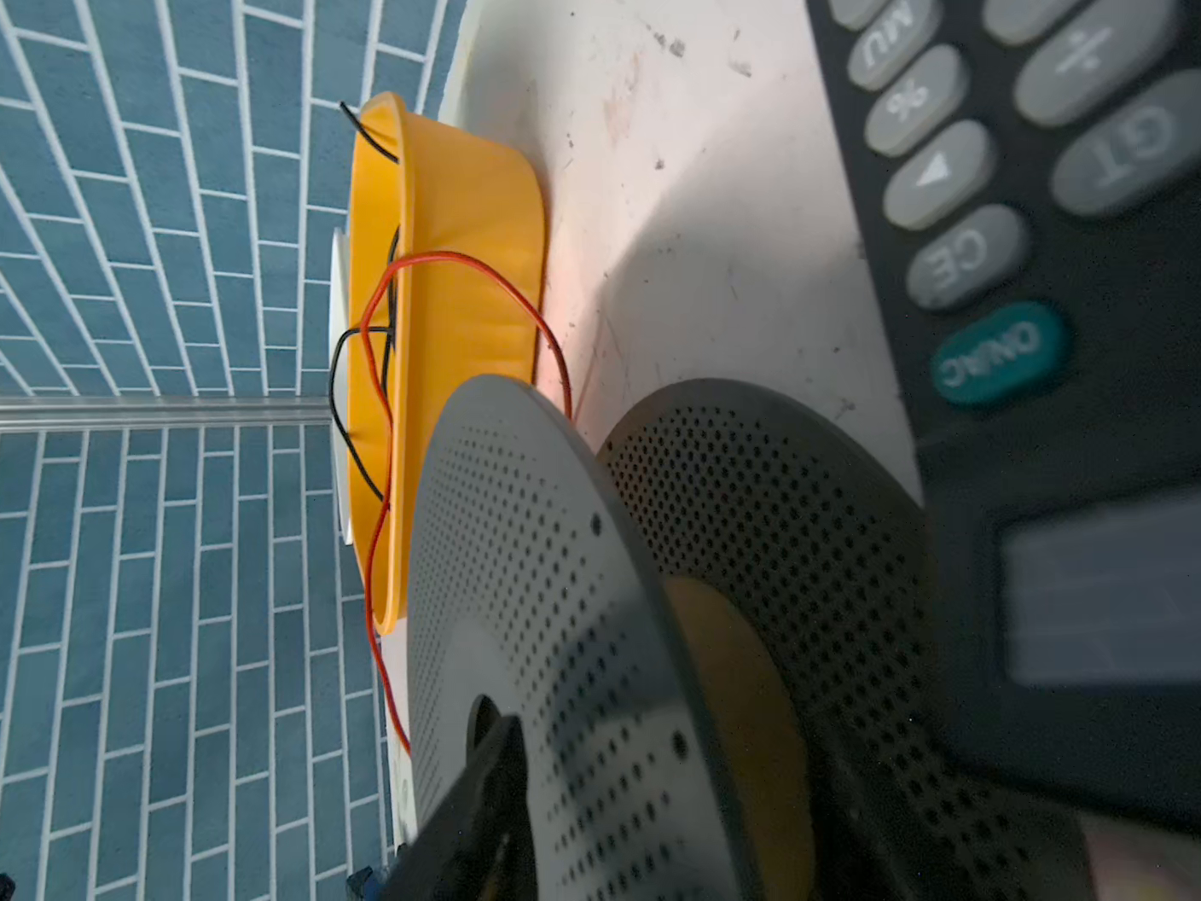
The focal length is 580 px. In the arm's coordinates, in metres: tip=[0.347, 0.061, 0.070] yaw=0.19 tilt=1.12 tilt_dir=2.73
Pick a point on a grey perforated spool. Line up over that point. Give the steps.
Grey perforated spool: pixel (535, 588)
Where the gripper would land: (653, 743)
Offset right in the image ≈ -0.020 m
Offset up in the image ≈ 0.021 m
Image right, in the arm's axes = (cos(yaw), sin(yaw)) = (cos(0.19), sin(0.19)) = (0.982, 0.189)
Image up, in the arm's axes = (-sin(yaw), cos(yaw)) = (-0.189, 0.982)
Move = offset right * image right + offset up * image up = -0.020 * (0.982, 0.189) + 0.021 * (-0.189, 0.982) = (-0.024, 0.017) m
New position = tip + move = (0.347, 0.061) + (-0.024, 0.017) = (0.323, 0.078) m
Length of the move = sqrt((-0.024)^2 + 0.017^2) = 0.029 m
Lined up before moving (within 0.02 m)? 0.029 >= 0.02, so no
